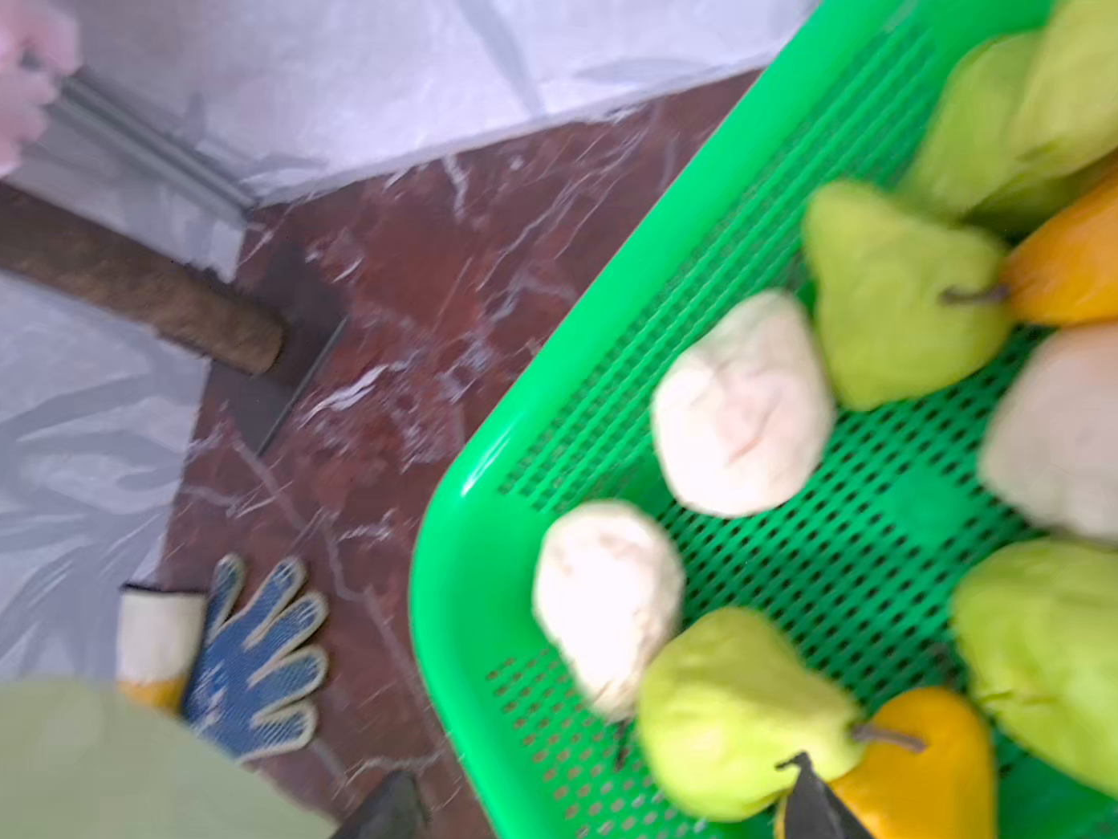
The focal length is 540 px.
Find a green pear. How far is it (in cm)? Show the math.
Location: (733, 710)
Endpoints: (657, 785), (808, 669)
Apparent size = sqrt((808 - 657)**2 + (785 - 669)**2) = 190 px
Physical size ~ 7.1 cm
Depth = focal length * physical size / apparent size = 540 * 7.1 / 190 = 20.2 cm
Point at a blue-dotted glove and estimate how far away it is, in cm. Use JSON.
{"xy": [252, 680], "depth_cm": 41.0}
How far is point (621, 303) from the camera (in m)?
0.218
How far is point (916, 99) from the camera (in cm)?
22.1
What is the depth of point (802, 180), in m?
0.222
